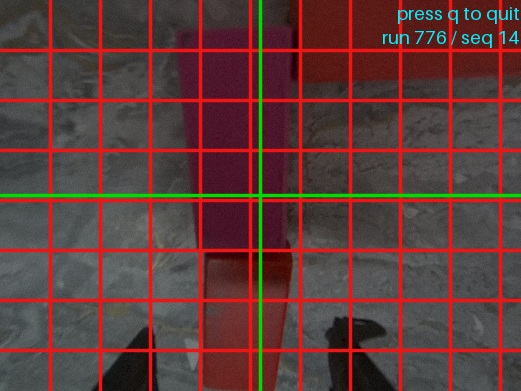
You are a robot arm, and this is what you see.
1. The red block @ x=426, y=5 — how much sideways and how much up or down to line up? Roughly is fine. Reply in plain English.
Lining up the fingers on the red block @ x=426, y=5 means moving them 4cm to the right and 9cm up.
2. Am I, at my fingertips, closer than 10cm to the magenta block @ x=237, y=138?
yes
